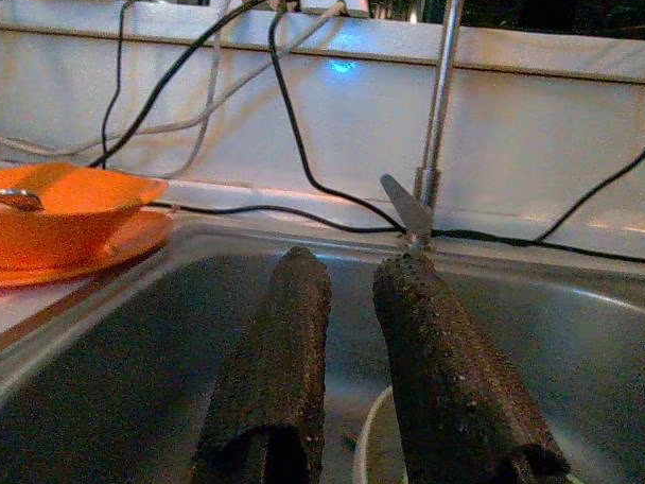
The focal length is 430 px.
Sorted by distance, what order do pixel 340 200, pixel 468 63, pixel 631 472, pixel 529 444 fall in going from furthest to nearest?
pixel 340 200 → pixel 468 63 → pixel 631 472 → pixel 529 444

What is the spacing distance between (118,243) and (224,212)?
0.545ft

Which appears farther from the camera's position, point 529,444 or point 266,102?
point 266,102

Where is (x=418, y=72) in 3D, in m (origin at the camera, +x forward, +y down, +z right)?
(0.454, -0.183, 0.104)

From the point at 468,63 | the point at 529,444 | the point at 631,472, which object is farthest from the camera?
the point at 468,63

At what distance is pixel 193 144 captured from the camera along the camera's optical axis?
503 mm

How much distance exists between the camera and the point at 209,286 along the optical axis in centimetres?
40.0

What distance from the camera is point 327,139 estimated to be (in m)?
0.485

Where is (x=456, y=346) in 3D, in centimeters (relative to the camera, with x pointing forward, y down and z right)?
(6.7, 1.6, 2.1)

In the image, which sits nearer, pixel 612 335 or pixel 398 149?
pixel 612 335

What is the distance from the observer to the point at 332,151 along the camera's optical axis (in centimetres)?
48.8

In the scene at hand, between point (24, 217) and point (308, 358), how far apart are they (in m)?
0.282

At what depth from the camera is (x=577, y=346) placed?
15.97 inches

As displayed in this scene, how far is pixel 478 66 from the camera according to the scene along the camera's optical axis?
17.20 inches

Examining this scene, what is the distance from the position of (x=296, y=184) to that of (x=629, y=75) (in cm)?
36.8

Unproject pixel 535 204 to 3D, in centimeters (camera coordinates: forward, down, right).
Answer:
(49.4, -4.5, 25.0)

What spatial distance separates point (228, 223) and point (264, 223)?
0.136ft

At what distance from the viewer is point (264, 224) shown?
495 mm

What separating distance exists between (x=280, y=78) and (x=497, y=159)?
262mm

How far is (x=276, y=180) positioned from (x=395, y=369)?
450mm

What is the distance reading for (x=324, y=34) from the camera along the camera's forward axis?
1.446 ft

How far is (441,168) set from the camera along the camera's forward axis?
0.493 metres

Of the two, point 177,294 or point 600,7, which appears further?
point 600,7
